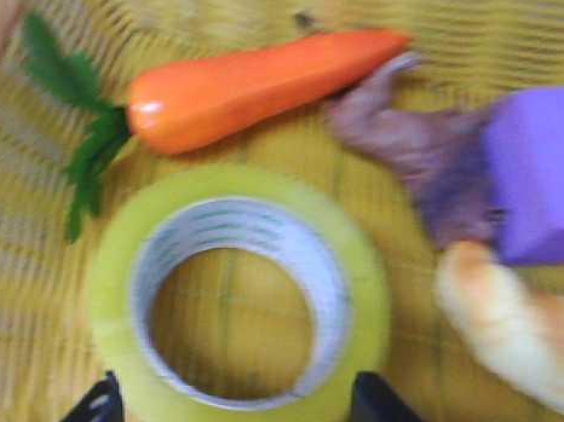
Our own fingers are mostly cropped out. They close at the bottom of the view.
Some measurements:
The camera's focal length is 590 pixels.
To center the tape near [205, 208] on the tool axis, the gripper moves 0.4in left and 0.3in up.
Along where the gripper points, the separation between its tips and the tape is 5.1in.
